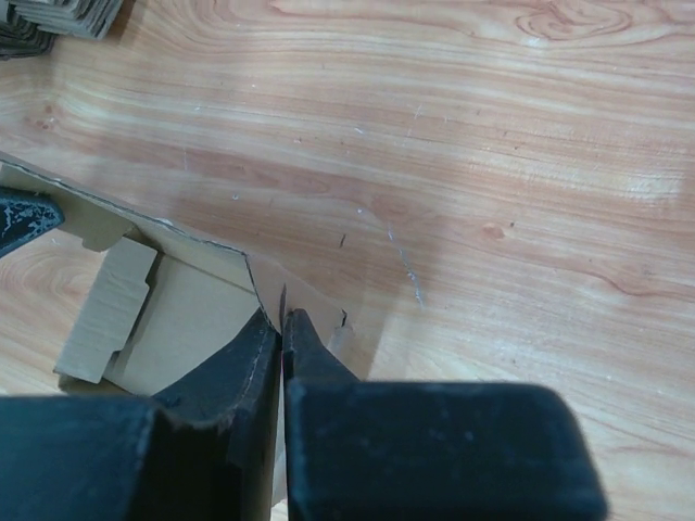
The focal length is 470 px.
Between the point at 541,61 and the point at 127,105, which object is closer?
the point at 541,61

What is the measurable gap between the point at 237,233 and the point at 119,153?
0.302 ft

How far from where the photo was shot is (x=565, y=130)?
21.7 cm

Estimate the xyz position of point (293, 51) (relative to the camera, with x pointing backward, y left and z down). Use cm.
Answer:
(-24.4, 2.9, -11.1)

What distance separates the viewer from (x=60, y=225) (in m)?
0.20

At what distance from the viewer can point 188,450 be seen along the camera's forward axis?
4.4 centimetres

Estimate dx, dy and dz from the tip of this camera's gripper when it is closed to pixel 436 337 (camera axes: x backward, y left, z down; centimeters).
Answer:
(-7.9, -6.2, 1.9)

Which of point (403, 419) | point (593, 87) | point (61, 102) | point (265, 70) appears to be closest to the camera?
point (403, 419)

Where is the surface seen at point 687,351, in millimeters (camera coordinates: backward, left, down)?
(-206, -140, 38)

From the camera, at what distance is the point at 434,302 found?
22.8 centimetres

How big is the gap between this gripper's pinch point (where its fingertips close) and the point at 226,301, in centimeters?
10.3

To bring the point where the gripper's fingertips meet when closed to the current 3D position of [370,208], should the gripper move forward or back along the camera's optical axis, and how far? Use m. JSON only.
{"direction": "forward", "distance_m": 0.086}

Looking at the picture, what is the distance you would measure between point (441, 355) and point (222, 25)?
0.695 ft

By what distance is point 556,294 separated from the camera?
0.22m

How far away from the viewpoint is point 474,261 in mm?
224

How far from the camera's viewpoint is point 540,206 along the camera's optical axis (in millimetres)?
219

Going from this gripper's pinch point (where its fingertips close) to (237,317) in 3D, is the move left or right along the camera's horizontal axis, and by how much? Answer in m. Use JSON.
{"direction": "left", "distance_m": 0.038}

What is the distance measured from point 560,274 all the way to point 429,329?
0.206ft

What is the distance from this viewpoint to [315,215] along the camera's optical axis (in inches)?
9.46

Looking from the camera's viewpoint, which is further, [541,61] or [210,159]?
[210,159]

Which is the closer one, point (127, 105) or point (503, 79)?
point (503, 79)

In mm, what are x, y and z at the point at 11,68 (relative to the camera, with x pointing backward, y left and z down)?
(-285, 222, -127)

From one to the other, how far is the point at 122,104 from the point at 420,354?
0.22 metres

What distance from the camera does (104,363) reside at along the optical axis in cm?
23.3

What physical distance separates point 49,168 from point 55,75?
0.195 feet

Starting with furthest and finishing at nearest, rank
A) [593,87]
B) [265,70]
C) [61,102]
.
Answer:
[61,102] → [265,70] → [593,87]

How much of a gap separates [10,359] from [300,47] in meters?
0.27
